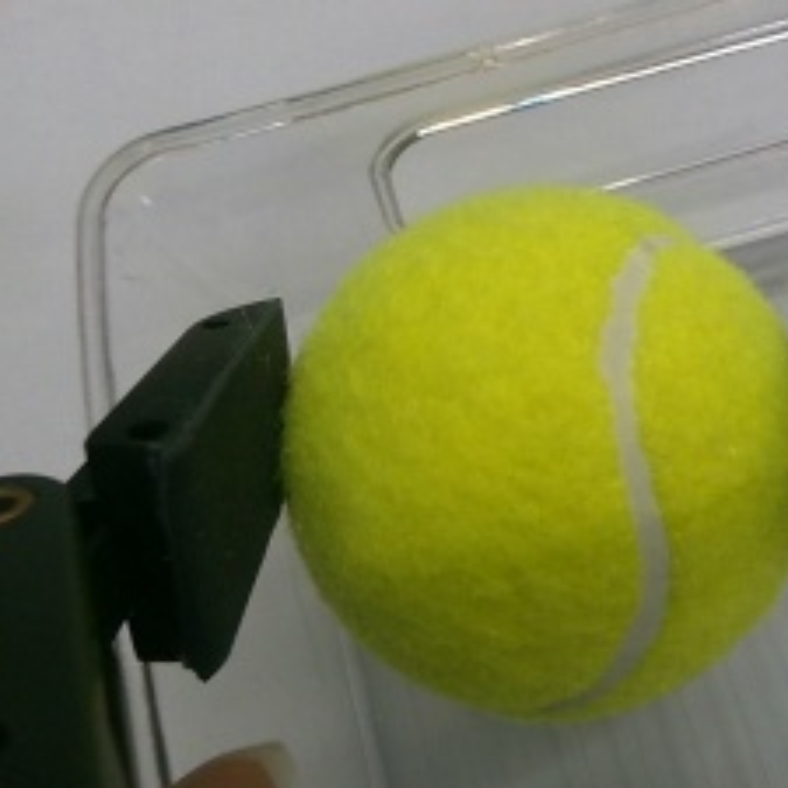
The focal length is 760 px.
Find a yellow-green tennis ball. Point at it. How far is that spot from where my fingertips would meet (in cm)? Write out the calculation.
Where the fingertips would meet: pixel (524, 387), depth ≈ 10.8 cm
Yellow-green tennis ball: pixel (548, 411), depth ≈ 8.2 cm
Ahead = object depth − fingertip depth = 8.2 − 10.8 = -2.6 cm
Right of the fingertips ≈ 0.1 cm
Down from the fingertips ≈ 0.4 cm
Total distance = √(ahead² + right² + down²) = √((-2.6)² + 0.1² + 0.4²) = 2.6 cm
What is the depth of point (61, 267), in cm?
18.5
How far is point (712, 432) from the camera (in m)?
0.09
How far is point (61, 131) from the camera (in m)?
0.20
